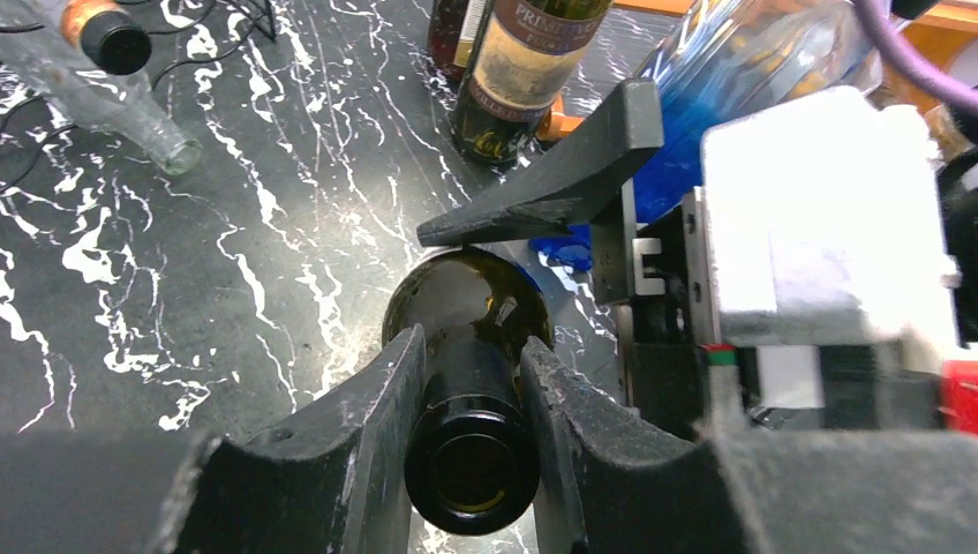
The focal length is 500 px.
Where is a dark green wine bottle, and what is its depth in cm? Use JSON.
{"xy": [534, 31], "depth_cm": 29.7}
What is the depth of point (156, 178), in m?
0.374
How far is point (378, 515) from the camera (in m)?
0.086
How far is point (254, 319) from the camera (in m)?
0.361
